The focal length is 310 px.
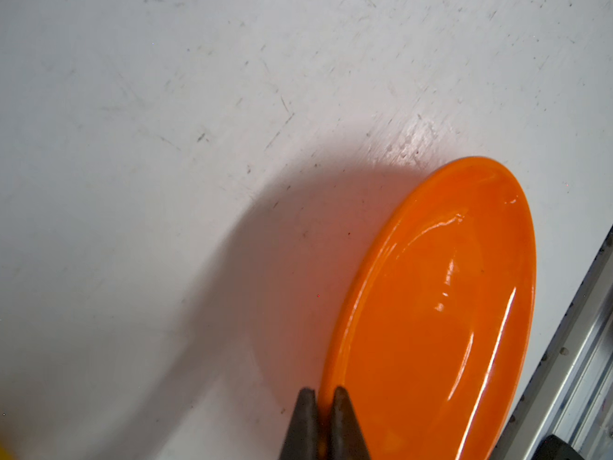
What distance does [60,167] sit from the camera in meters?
0.09

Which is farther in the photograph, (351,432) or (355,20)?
(355,20)

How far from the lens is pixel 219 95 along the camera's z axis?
0.10m

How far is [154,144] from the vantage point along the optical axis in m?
0.10

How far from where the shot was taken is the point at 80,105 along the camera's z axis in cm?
9.3

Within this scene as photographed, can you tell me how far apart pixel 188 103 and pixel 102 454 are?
0.11m

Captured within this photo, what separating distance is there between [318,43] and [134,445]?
15.0 centimetres

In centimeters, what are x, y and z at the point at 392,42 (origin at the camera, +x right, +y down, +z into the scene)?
(3.6, -7.3, 12.7)

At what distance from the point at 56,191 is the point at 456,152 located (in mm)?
156

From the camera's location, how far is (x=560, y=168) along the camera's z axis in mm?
179

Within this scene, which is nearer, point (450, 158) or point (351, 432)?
point (351, 432)

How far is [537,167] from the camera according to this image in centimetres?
17.1

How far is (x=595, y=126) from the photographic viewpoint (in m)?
0.19

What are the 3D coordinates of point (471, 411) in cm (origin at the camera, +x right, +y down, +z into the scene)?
(8.8, 9.0, 16.5)

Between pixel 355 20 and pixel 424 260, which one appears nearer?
pixel 355 20

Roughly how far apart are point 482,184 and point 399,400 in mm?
100

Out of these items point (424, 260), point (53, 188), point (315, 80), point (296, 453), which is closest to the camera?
point (296, 453)

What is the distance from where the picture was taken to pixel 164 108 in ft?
0.33

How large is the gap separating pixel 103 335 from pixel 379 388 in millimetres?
110

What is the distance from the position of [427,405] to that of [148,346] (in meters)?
0.13

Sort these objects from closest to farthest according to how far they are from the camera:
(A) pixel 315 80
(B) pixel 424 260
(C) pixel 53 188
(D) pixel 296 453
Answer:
(D) pixel 296 453, (C) pixel 53 188, (A) pixel 315 80, (B) pixel 424 260

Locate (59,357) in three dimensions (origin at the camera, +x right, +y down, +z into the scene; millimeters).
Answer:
(-76, 37, 101)

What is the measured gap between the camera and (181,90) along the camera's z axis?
0.333 ft
